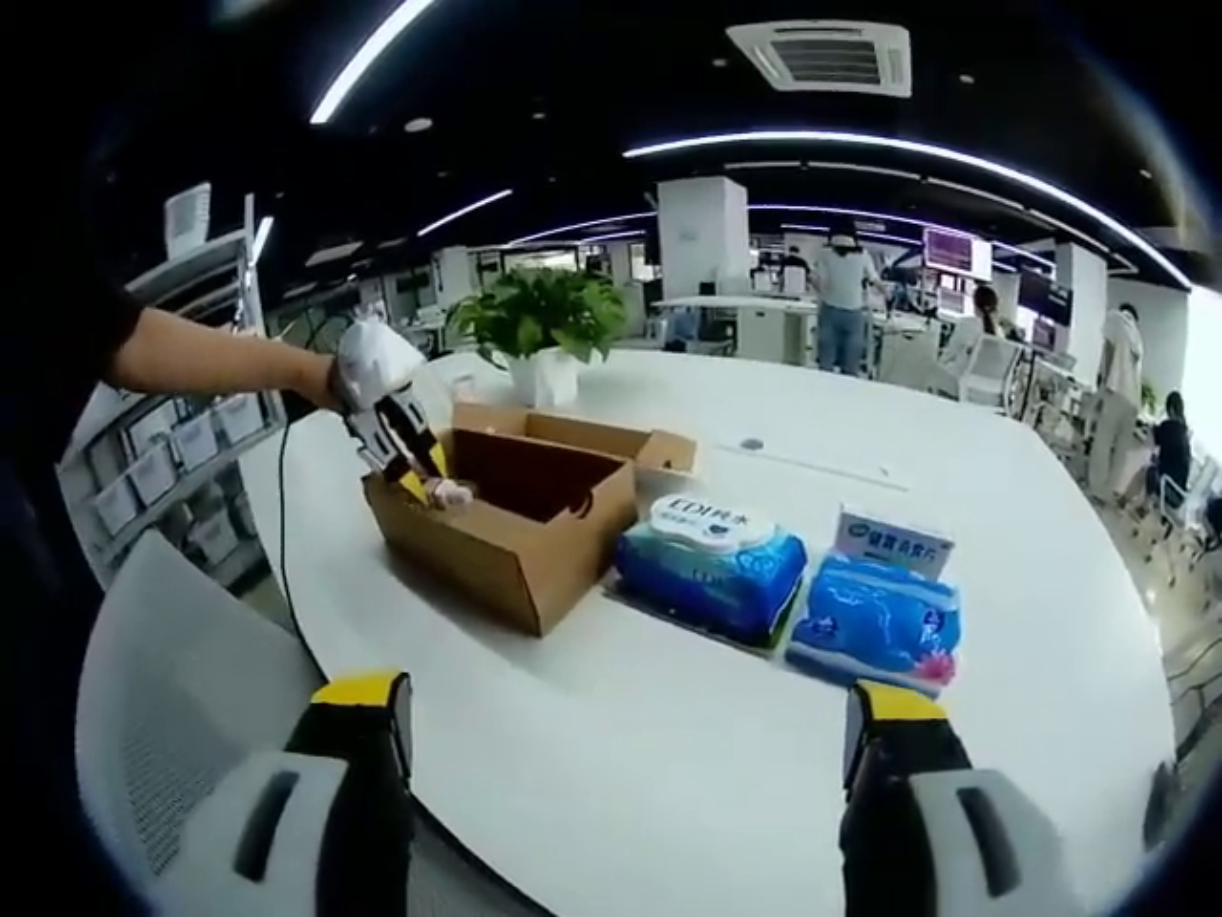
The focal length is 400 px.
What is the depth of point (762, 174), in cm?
418.0
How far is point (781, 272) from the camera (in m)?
4.691
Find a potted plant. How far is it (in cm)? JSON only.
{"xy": [541, 319], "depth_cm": 71.5}
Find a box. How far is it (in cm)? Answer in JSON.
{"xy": [527, 549], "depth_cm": 27.4}
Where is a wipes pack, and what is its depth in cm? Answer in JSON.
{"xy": [718, 568], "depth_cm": 28.9}
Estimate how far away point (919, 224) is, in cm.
376.4
